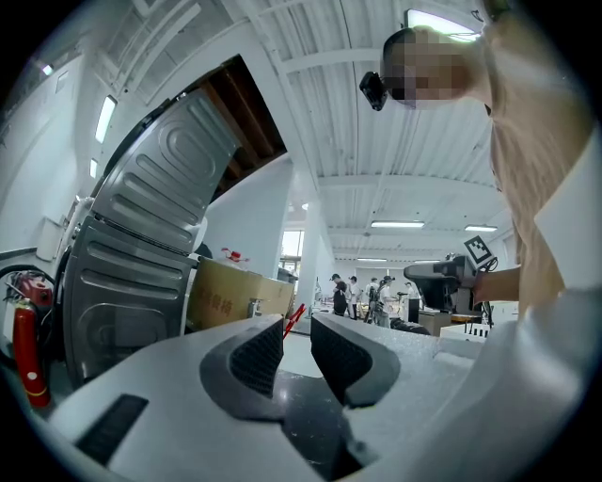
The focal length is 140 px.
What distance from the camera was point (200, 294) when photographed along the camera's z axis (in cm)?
80.6

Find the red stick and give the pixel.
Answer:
[298, 311]

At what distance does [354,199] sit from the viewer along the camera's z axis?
8.852 ft

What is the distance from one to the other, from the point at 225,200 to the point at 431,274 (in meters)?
2.285

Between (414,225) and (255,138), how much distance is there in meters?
3.283

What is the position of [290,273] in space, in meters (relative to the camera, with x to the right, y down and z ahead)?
(-0.159, 0.437, 1.971)

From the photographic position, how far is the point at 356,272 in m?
4.818

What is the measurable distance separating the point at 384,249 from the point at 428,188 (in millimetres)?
2867

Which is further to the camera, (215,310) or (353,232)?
(353,232)

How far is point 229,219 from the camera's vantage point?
5.719ft

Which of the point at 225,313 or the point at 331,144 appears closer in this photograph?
the point at 225,313

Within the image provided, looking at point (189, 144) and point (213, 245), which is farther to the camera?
point (213, 245)

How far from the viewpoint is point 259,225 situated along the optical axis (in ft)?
5.172

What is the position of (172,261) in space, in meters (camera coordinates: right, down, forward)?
(-0.571, 0.083, 0.501)

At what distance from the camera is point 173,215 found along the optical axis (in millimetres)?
498

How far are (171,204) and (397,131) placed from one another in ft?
7.465

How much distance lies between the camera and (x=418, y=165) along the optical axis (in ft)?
5.402

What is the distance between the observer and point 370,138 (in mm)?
1492
